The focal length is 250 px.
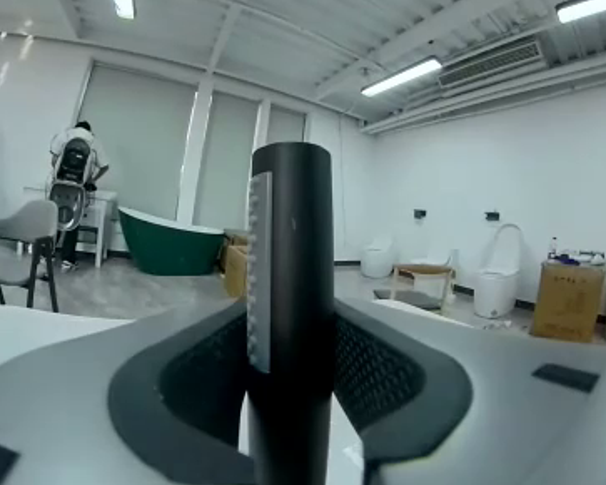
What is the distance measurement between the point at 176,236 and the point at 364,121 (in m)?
3.813

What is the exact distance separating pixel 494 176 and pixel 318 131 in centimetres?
275.6

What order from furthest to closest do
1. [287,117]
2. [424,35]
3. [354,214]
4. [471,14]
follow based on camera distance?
[354,214], [287,117], [424,35], [471,14]

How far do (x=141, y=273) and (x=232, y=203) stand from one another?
1582 mm

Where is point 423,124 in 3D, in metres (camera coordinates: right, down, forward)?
(2.000, -1.816, 3.614)

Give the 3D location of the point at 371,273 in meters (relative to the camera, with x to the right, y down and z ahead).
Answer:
(1.030, 0.486, 3.901)

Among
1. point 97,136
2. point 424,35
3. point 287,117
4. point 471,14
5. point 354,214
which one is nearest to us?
point 471,14

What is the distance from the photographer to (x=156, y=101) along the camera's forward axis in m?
2.737

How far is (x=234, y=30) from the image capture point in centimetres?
217.0

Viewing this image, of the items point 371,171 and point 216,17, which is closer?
point 216,17

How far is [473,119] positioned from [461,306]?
2501 mm

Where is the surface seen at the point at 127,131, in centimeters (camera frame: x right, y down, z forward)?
(-231.2, -133.9, 265.4)

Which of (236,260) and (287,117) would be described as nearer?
(236,260)

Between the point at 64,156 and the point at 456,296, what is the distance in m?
4.608

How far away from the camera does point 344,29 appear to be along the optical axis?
205.9 cm

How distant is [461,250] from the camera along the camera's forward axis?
328.4 centimetres

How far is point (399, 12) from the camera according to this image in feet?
5.585

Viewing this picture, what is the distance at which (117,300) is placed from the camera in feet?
5.973

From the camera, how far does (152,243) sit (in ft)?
7.989

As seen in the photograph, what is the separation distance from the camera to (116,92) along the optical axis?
245.6cm

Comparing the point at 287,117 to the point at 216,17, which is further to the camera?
the point at 287,117

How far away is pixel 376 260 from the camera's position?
3.848 meters

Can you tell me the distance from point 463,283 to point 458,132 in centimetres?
212.5
